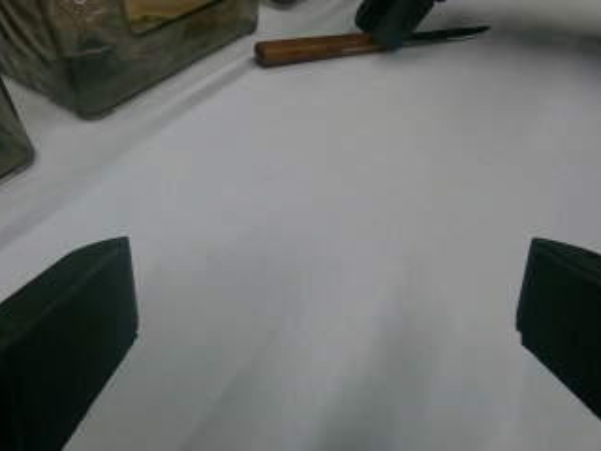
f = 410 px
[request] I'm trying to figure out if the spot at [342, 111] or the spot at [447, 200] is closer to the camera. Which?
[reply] spot at [447, 200]
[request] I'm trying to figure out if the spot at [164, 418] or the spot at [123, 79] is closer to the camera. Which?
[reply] spot at [164, 418]
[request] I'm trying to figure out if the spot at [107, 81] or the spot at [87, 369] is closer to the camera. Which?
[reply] spot at [87, 369]
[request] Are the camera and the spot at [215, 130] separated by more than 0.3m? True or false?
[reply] false
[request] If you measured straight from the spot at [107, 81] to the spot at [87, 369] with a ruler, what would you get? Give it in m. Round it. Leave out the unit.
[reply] 0.18
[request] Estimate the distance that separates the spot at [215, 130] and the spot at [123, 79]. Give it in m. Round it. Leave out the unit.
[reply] 0.05
